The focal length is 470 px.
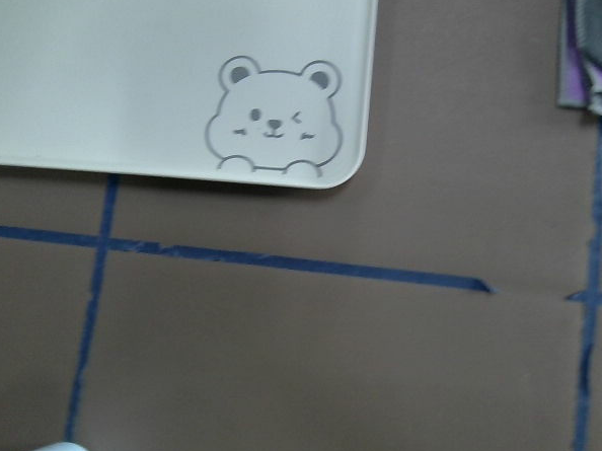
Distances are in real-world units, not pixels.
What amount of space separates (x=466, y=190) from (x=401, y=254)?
0.075m

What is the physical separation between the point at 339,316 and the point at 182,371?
0.434ft

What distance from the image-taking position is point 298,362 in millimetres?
372

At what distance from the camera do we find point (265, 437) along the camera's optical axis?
1.203ft

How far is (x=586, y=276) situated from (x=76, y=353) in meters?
0.413

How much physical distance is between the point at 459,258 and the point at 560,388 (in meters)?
0.125

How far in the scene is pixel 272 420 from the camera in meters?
0.368

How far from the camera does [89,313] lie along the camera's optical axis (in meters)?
0.384

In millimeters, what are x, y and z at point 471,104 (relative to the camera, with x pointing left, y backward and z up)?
(-141, -388, 100)

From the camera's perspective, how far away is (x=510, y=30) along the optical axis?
1.290ft

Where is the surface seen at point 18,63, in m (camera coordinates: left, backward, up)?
(0.247, -0.411, 0.142)

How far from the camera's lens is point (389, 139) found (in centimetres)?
38.8

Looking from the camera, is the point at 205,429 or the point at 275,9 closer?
the point at 205,429

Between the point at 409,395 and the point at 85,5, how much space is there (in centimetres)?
43.0

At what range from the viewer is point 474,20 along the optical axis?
0.396 m

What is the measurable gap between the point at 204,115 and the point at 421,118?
0.182 metres

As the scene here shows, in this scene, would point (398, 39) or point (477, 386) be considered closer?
point (477, 386)

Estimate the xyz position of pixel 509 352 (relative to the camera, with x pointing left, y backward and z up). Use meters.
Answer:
(-0.163, -0.365, -0.099)

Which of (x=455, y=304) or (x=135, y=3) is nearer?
(x=455, y=304)

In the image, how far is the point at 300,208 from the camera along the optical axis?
0.385 metres

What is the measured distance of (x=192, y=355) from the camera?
37.6cm
